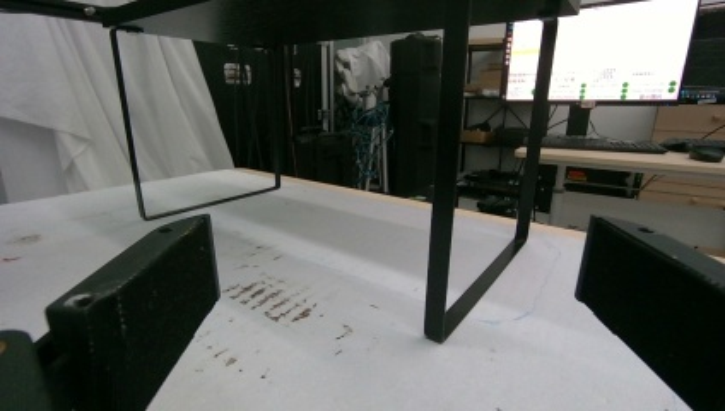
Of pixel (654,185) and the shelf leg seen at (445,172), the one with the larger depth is pixel (654,185).
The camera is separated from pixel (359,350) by 0.206 metres.
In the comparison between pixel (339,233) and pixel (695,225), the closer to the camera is pixel (339,233).
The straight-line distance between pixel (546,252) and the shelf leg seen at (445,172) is 0.207 metres.
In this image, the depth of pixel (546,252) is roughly 0.338 metres.
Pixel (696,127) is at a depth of 1.837 metres.
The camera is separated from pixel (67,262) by 0.315 metres.
